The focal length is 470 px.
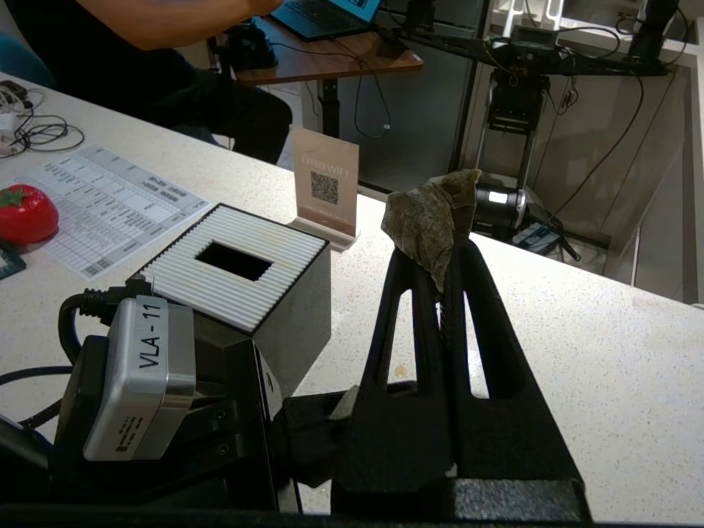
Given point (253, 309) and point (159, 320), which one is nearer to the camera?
point (159, 320)

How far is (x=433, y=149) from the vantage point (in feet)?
5.651

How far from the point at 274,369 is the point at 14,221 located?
0.452 meters

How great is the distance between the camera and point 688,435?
0.464 metres

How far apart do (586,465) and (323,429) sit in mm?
353

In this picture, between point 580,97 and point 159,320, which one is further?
point 580,97

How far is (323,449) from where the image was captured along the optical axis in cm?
22.1

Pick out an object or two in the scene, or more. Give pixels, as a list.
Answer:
- tea bag (431, 220)

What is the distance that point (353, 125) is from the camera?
173.4cm

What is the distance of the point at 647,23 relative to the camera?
3.694 ft

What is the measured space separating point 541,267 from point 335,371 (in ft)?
1.086

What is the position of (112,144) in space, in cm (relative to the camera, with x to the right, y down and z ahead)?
(-42.7, -21.5, 88.8)

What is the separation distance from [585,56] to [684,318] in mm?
891

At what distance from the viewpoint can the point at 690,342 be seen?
548mm

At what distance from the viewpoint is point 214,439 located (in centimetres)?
20.7

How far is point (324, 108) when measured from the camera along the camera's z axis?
144.0cm

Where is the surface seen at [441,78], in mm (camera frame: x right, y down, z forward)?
(291, -599, 1506)

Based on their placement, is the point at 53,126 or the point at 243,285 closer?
the point at 243,285
